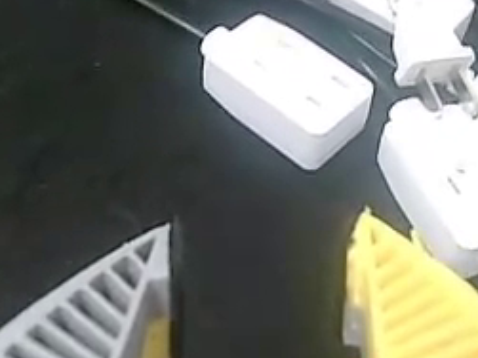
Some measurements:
- Width of the plug seen at x=282, y=88 please. Report lengths in centimeters.
- 3.3 cm
- What is the true length of the plug seen at x=282, y=88, not its size in pixels (centimeters)?
- 5.7 cm
- Depth estimate for the plug seen at x=282, y=88, please. Report lengths in centimeters.
- 26.3 cm
